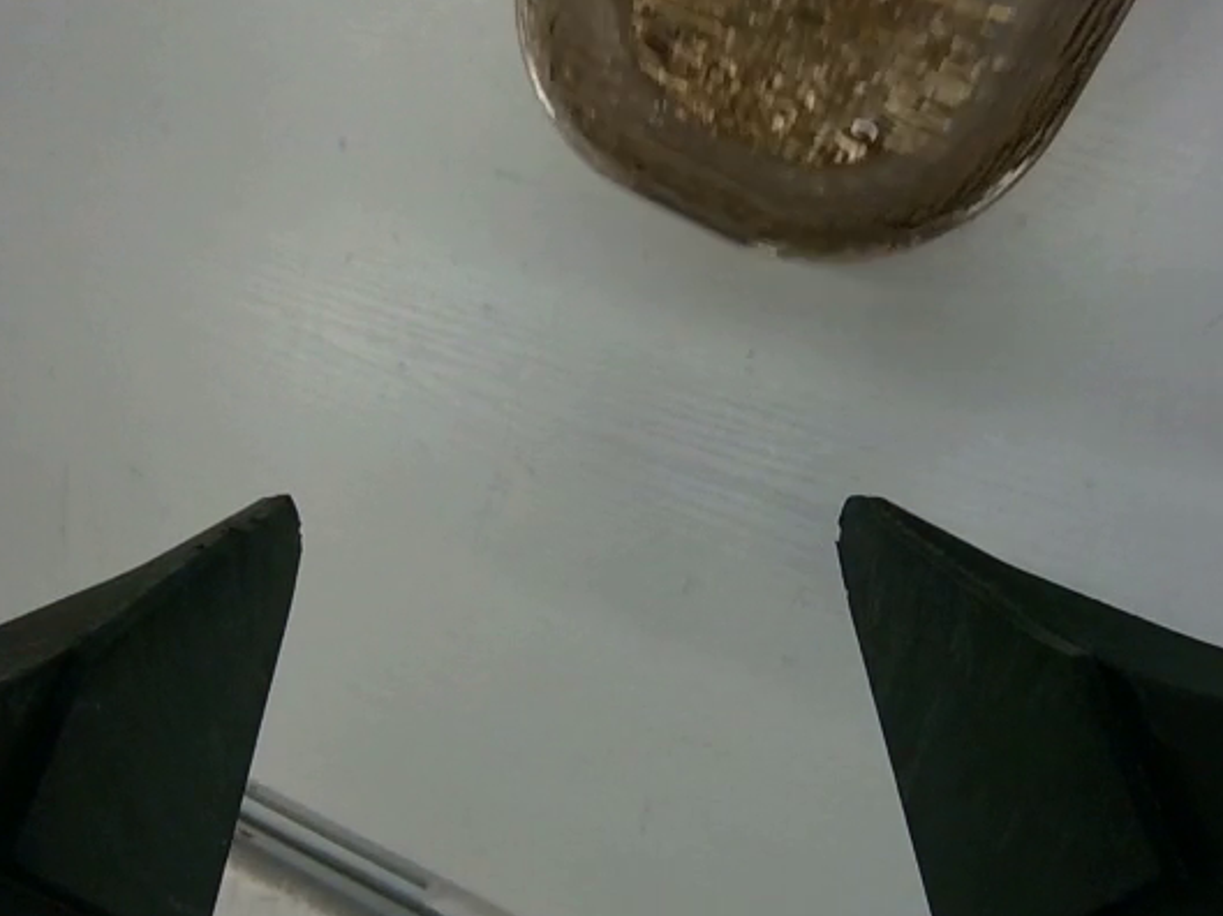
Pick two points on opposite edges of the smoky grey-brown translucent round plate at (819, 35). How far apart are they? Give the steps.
True size ≈ 14.5 cm
Edges: (523, 39), (1110, 39)
Apparent size = 1110 − 523 = 587 px
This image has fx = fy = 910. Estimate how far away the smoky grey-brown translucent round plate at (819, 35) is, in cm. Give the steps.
Depth = focal length × true size ÷ apparent size = 910 × 14.5 ÷ 587 = 22.5 cm
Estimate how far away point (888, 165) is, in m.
0.227
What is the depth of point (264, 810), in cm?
38.0
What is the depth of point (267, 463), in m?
0.347
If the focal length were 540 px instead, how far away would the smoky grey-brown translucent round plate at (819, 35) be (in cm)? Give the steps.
Depth = focal length × true size ÷ apparent size = 540 × 14.5 ÷ 587 = 13.3 cm
